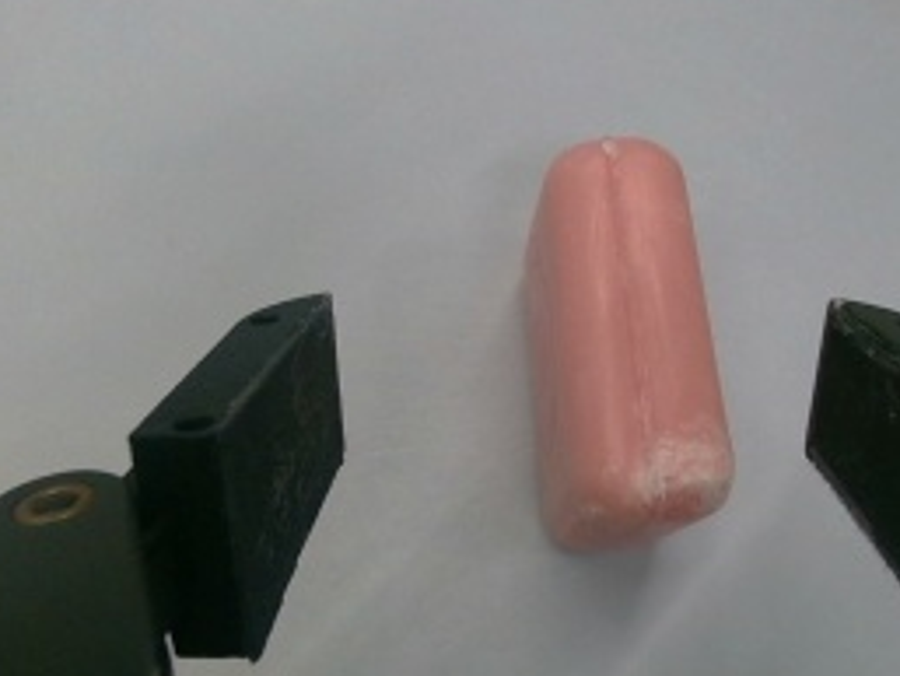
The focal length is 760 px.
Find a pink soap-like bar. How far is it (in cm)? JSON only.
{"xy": [625, 345], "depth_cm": 13.8}
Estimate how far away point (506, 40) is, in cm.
22.6
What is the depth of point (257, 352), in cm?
9.0
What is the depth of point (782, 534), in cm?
18.2
